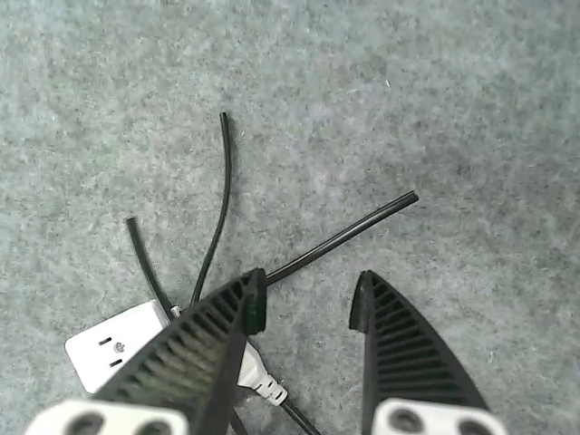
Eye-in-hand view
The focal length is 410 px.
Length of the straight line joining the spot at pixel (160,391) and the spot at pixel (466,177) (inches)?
6.6 inches or so.
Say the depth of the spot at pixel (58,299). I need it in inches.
9.0 inches or so.
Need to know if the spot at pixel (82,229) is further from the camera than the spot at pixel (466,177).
Yes
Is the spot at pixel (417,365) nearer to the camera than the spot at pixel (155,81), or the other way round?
The spot at pixel (417,365) sits closer.
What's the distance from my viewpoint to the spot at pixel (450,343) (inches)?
About 7.9 inches from the camera.
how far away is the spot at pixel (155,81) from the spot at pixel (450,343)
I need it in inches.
My estimate is 7.9 inches.
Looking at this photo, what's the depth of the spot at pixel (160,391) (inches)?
It's about 2.9 inches away.
